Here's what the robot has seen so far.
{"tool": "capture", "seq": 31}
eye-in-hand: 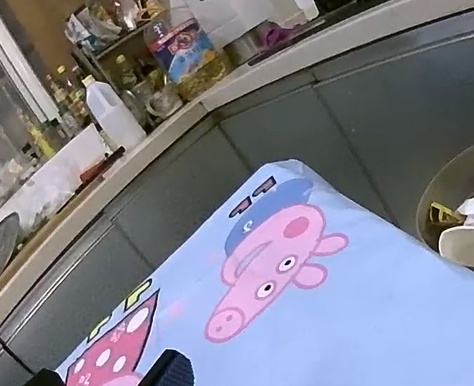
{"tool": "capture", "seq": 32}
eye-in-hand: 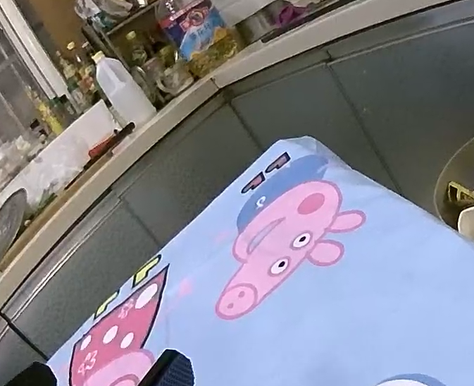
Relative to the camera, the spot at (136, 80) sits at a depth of 1.27 m.
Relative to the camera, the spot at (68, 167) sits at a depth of 1.32 m.
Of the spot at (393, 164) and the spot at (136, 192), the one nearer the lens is the spot at (393, 164).
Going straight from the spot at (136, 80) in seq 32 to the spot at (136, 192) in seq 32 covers 0.44 m.
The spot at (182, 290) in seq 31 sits 0.51 m from the camera.
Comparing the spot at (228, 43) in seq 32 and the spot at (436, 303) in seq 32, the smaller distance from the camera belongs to the spot at (436, 303) in seq 32.
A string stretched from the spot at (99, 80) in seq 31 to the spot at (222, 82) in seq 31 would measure 0.45 m.
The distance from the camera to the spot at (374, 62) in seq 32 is 0.69 m.
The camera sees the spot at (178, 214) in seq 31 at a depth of 1.06 m.
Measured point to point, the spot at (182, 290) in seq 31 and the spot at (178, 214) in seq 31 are 0.56 m apart.
